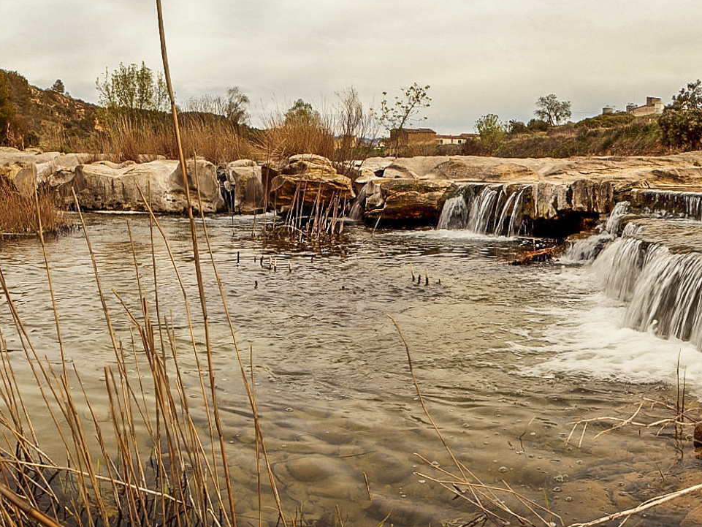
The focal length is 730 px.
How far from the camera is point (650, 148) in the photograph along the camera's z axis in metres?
26.4

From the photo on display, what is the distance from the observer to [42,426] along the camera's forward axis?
3781mm

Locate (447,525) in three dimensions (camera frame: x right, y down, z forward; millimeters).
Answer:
(361, 970, 2711)

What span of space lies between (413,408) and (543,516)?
1.35 m

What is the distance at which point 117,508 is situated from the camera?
2.82 m

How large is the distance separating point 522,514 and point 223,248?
893cm

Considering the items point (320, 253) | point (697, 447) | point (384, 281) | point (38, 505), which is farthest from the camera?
point (320, 253)

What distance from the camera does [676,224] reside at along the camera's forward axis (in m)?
9.13

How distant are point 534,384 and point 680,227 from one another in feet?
17.2

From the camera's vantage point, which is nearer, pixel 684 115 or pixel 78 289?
pixel 78 289

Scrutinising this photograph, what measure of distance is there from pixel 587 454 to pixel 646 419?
61 cm

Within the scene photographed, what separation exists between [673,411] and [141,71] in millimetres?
27979

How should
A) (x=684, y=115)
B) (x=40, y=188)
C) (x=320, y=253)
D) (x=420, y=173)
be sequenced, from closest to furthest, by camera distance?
(x=320, y=253) → (x=40, y=188) → (x=420, y=173) → (x=684, y=115)

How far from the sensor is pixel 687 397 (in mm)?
4096

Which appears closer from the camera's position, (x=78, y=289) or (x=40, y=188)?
(x=78, y=289)

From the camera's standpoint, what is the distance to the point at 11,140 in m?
26.9

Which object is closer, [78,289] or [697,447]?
[697,447]

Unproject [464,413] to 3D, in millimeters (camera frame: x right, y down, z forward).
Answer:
(620, 808, 3942)

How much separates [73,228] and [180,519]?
1298cm

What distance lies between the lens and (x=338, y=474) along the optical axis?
317 cm

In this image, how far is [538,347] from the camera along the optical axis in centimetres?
530

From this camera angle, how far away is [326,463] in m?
3.30

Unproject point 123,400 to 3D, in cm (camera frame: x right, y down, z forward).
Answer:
(-119, 71, 393)
